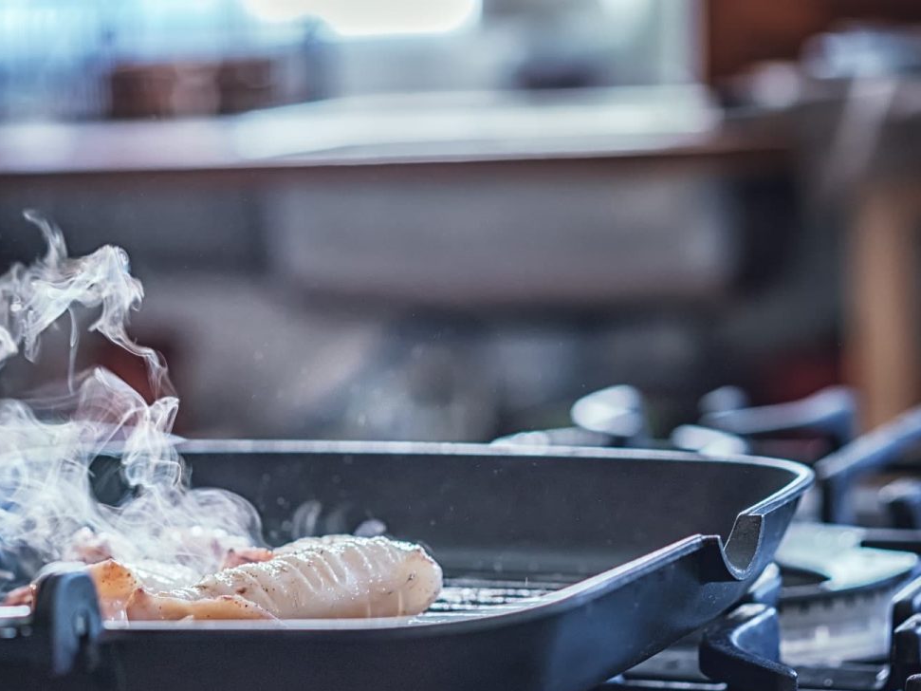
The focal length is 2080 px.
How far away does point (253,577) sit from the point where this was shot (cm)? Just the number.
63.5

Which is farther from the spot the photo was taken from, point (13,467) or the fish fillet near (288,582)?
point (13,467)

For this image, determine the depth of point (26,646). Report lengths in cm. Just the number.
50.7

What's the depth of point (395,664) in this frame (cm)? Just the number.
52.9

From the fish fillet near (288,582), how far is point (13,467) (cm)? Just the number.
17.8

